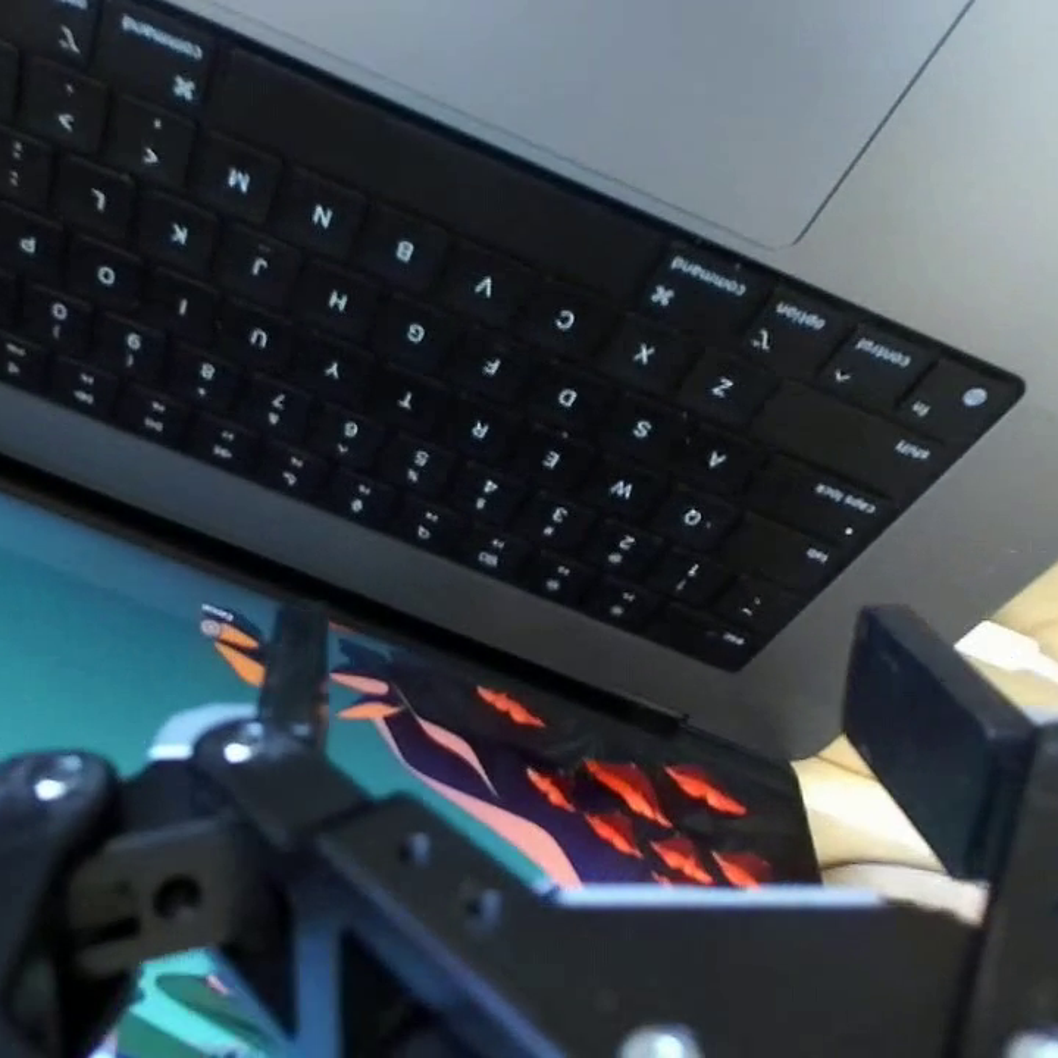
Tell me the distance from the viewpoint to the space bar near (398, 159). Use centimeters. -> 21.9 centimetres
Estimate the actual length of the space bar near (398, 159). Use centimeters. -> 9.6 centimetres
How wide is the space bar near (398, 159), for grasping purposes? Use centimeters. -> 1.6 centimetres
